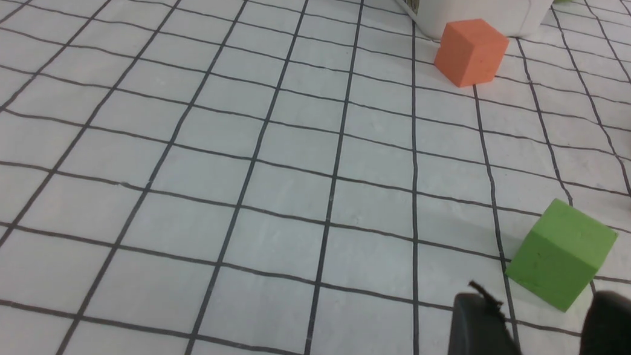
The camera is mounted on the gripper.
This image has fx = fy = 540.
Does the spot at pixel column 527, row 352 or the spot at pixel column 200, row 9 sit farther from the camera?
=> spot at pixel column 200, row 9
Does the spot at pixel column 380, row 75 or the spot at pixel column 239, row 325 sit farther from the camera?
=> spot at pixel column 380, row 75
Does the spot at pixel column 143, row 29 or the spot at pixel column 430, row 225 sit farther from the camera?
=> spot at pixel column 143, row 29
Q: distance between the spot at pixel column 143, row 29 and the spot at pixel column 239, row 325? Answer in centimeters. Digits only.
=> 25.9
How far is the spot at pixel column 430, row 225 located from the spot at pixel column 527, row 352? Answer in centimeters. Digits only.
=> 8.3
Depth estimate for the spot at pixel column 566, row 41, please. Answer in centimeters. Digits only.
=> 52.1
